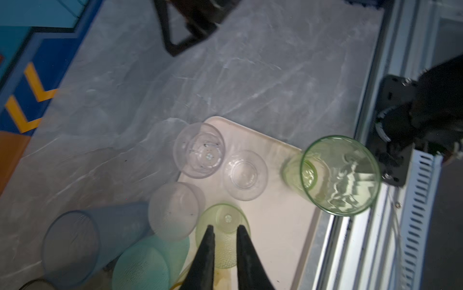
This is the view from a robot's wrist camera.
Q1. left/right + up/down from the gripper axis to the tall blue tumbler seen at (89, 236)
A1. Left: 17.2 centimetres; down: 10.5 centimetres.

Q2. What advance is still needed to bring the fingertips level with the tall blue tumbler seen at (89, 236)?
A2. 7.5 centimetres.

